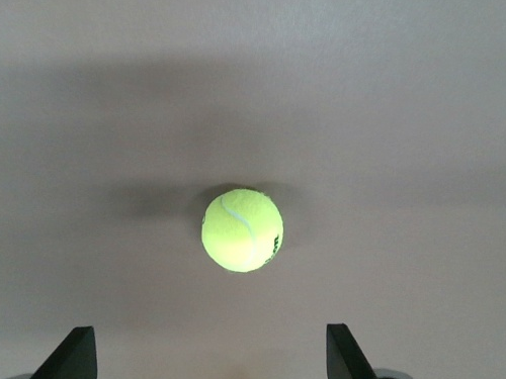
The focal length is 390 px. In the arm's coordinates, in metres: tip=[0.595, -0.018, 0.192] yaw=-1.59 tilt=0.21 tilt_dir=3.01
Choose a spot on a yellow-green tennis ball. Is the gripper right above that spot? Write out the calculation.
Yellow-green tennis ball: pixel (242, 230)
Going straight down, the gripper lands at: (226, 202)
Error right in the image ≈ 0.013 m
Error up in the image ≈ -0.017 m
Image right, in the arm's axes = (cos(yaw), sin(yaw)) = (cos(-1.59), sin(-1.59)) = (-0.019, -1.000)
Image up, in the arm's axes = (-sin(yaw), cos(yaw)) = (1.000, -0.019)
Move = error right · image right + error up · image up = 0.013 · (-0.019, -1.000) + (-0.017) · (1.000, -0.019) = (-0.017, -0.013) m
Target = tip + move = (0.595, -0.018) + (-0.017, -0.013) = (0.578, -0.031) m
Distance to move = √((-0.017)² + (-0.013)²) = 0.021 m
Lined up (within 0.02 m)? 0.021 ≥ 0.02, so no
